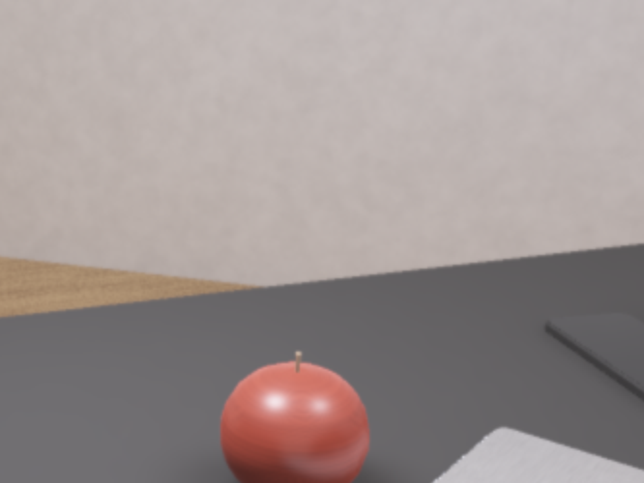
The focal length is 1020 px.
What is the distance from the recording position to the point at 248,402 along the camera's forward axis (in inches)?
19.88

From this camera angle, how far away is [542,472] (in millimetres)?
556

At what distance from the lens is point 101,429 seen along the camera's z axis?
590 mm

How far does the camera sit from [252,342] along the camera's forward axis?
28.73 inches

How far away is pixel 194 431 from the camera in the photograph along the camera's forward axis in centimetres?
59.6

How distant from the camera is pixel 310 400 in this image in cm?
50.0
